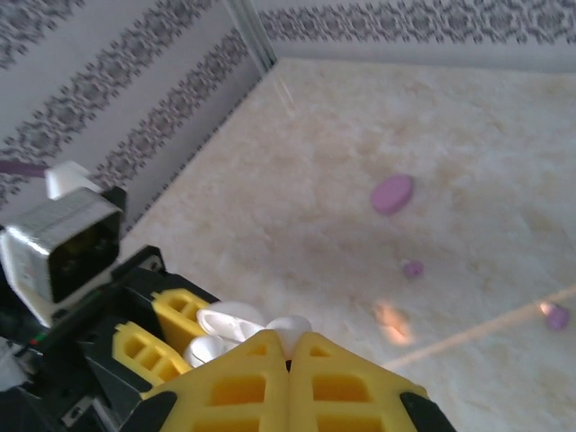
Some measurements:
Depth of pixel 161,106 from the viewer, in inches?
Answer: 28.7 inches
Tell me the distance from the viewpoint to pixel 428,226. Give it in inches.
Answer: 17.6 inches
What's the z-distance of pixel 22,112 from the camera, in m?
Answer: 0.562 metres
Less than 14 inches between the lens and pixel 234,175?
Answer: No
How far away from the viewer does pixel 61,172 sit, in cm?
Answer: 18.5 centimetres
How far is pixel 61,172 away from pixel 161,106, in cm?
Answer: 60.0 centimetres
